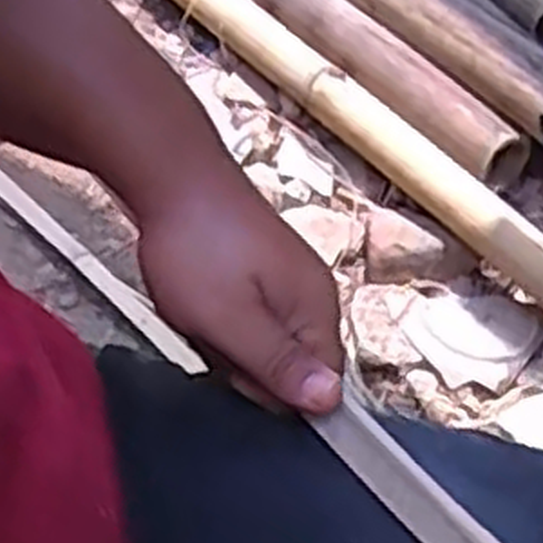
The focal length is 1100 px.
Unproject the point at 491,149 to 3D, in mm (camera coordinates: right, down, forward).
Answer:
(197, -110, 973)

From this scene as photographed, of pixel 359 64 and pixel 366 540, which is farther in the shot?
pixel 359 64

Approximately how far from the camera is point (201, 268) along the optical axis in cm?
44.4

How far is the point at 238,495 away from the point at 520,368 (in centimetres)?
55.1

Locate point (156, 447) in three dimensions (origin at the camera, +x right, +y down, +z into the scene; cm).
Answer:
(-4.7, 7.2, 45.9)

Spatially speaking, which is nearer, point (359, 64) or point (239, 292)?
point (239, 292)

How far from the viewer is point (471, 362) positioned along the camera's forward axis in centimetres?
94.1

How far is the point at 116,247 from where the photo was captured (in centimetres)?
104.1

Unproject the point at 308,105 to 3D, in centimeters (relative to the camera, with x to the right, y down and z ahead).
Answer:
(3.6, -16.3, 107.6)

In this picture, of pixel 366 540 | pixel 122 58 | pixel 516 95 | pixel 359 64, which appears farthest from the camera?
pixel 359 64

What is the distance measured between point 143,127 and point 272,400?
125 mm

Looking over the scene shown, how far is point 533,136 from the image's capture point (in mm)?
959

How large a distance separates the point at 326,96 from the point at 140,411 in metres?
0.636

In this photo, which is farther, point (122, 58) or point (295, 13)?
point (295, 13)

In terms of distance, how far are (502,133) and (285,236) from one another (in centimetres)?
55.2

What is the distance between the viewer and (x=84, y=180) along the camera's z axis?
1.077 metres

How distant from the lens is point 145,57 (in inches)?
18.69

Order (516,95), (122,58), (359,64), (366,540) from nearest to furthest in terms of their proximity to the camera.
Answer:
(366,540) → (122,58) → (516,95) → (359,64)

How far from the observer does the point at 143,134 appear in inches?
17.66

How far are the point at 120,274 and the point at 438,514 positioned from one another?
654mm

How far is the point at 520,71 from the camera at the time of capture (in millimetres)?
957

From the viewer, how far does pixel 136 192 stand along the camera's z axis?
0.454 meters
